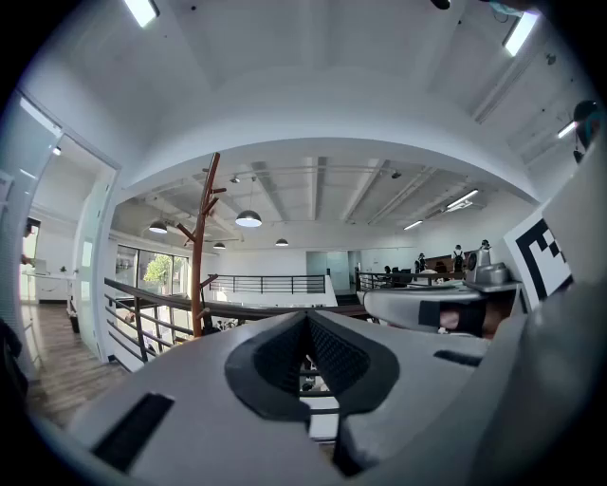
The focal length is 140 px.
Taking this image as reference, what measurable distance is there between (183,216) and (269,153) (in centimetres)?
517.6

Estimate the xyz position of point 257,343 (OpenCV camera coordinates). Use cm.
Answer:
(-2.5, 5.4, 6.4)

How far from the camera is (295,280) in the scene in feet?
20.872

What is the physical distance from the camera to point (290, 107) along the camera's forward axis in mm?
1052

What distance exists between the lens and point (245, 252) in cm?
651.6

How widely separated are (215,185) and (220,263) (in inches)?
168.12

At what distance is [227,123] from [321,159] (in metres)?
2.316

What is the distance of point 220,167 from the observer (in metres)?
1.202

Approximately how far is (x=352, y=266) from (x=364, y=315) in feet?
20.343

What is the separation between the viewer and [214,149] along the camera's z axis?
101.4 centimetres

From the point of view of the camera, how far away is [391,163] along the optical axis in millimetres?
2847

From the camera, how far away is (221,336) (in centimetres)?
6.7

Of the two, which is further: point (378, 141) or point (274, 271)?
point (274, 271)

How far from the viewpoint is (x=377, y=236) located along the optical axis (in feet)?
20.735

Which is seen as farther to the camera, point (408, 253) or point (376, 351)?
point (408, 253)

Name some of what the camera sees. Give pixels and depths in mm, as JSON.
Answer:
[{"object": "stand", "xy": [197, 266], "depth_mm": 465}]

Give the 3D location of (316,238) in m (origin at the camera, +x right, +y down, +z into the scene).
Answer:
(0.500, -0.098, 6.414)

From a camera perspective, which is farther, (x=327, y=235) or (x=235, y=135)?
(x=327, y=235)
